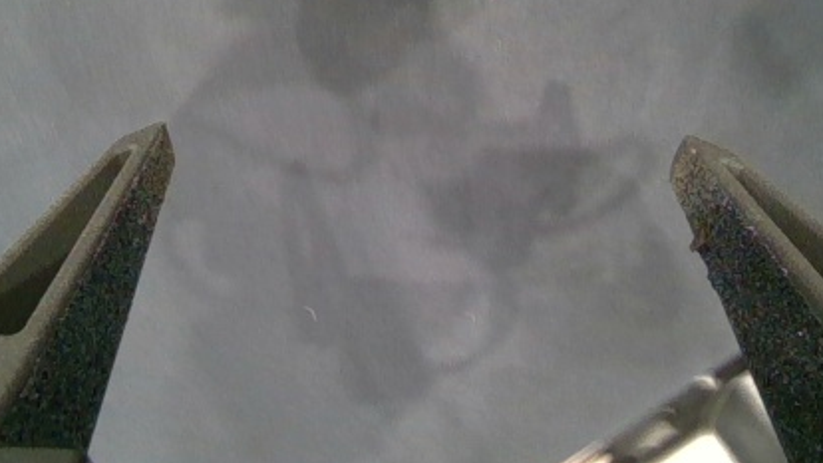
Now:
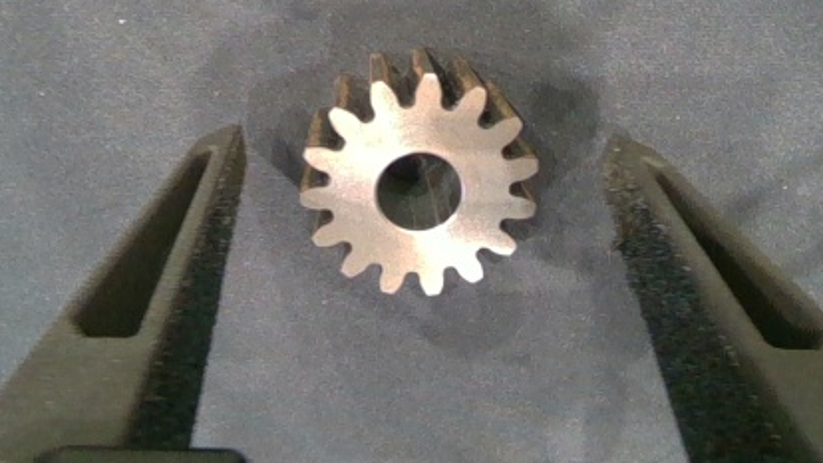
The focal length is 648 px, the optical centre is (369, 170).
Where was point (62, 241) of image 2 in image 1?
out of view
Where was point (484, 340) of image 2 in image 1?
[421, 59]
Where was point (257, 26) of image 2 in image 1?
out of view
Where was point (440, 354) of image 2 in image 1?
[386, 70]
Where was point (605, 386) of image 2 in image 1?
[514, 113]
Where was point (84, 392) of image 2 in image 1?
on the gripper
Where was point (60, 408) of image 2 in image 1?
on the gripper
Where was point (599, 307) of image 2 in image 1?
[512, 36]
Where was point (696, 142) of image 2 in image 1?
out of view
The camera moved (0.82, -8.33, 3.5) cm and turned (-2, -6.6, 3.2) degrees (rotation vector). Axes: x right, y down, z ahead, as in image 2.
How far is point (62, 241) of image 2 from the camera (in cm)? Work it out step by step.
Same point in image 1: out of view, so can't triangulate
Depth by eye: about 14.5 cm
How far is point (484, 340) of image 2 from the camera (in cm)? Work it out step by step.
Same point in image 1: (421, 59)
Lens distortion: small
Without the rotation = (421, 59) rotated by (2, 6.6, -3.2) degrees = (491, 29)
Parallax in y = 29 - 340 = -311 px
Pixels from centre = 29 - 170 = -141 px
Depth = (focal length * move down - pixels from centre * move ahead) / parallax = (648 * (-8.33) - (-141) * 3.5) / (-311) = (-5397.84 - (-493.5)) / (-311) = -4904.34 / (-311) = 15.8 cm
